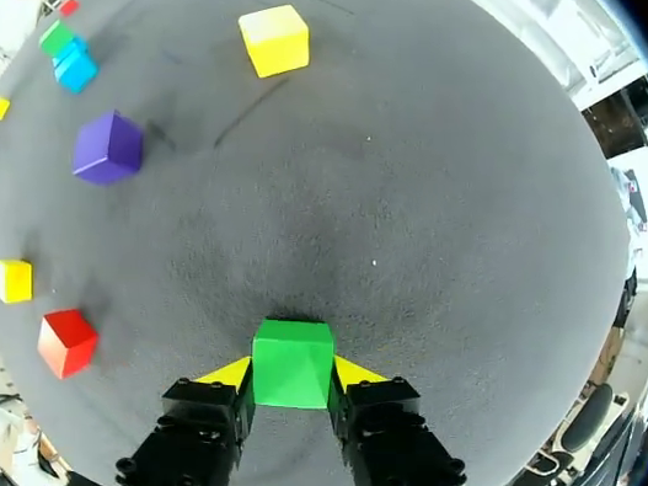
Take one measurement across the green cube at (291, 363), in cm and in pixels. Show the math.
Physical span: about 3.0 cm
Edge pixels: (250, 361), (333, 367)
Span in pixels = sqrt((333 - 250)^2 + (367 - 361)^2) = 83 px
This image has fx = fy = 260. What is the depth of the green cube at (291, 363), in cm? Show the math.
Distance = focal length * physical span / span in pixels = 260 * 3.0 / 83 = 9.4 cm
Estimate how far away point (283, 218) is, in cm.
12.2
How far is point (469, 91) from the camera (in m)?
0.118
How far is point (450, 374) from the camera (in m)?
0.120
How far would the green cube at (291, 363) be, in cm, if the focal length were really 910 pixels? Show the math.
Distance = focal length * physical span / span in pixels = 910 * 3.0 / 83 = 32.9 cm
